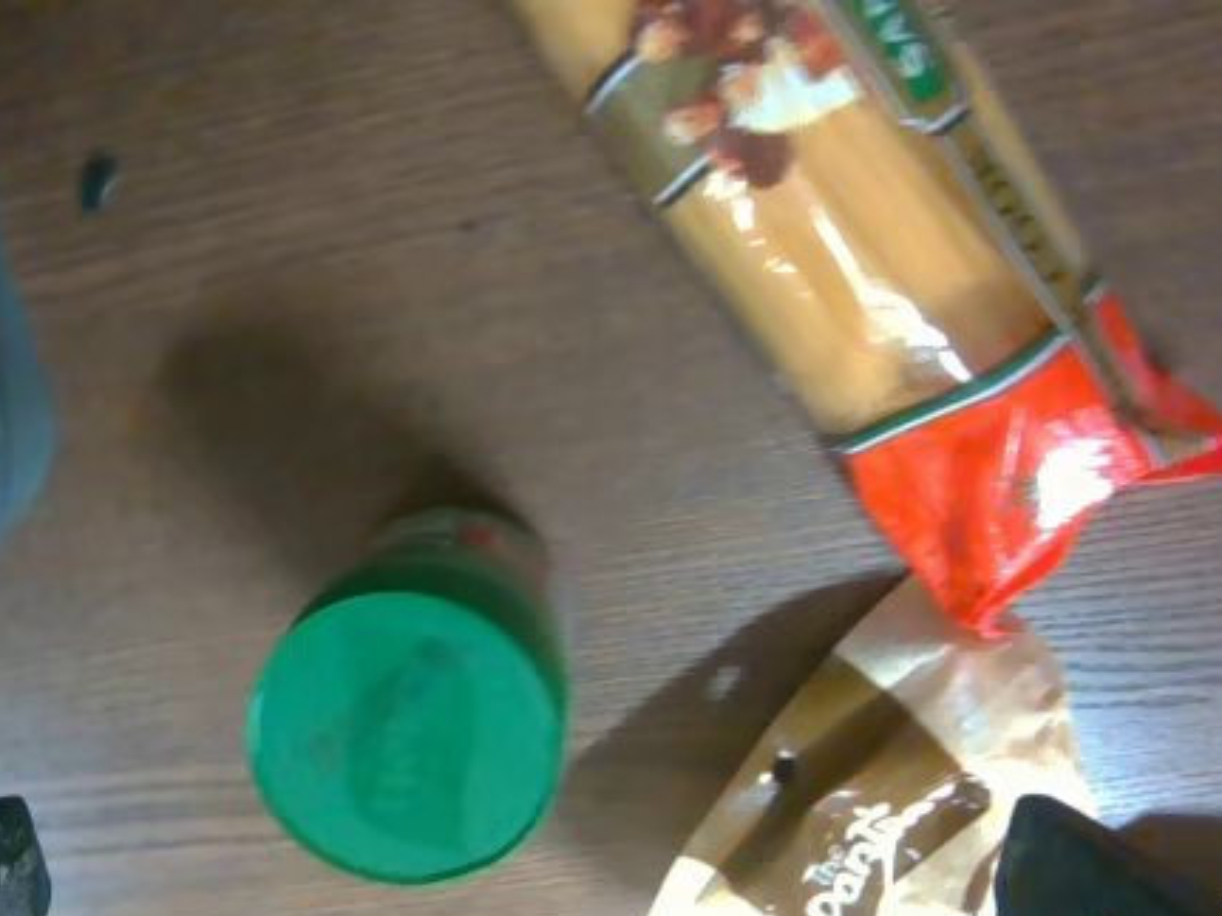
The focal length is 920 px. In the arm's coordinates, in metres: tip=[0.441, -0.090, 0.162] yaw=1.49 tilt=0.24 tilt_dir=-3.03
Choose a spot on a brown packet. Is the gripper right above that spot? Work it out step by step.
Brown packet: pixel (823, 911)
Where the gripper would land: (558, 516)
Offset right in the picture ≈ 0.073 m
Offset up in the picture ≈ -0.099 m
Picture right, in the arm's axes = (cos(yaw), sin(yaw)) = (cos(1.49), sin(1.49)) = (0.081, 0.997)
Picture up, in the arm's axes = (-sin(yaw), cos(yaw)) = (-0.997, 0.081)
Move = offset right × picture right + offset up × picture up = 0.073 × (0.081, 0.997) + (-0.099) × (-0.997, 0.081) = (0.105, 0.065) m
Goal = tip + move = (0.441, -0.090) + (0.105, 0.065) = (0.546, -0.025) m
Length of the move = √(0.105² + 0.065²) = 0.123 m
Lined up (within 0.02 m)? 0.123 ≥ 0.02, so no
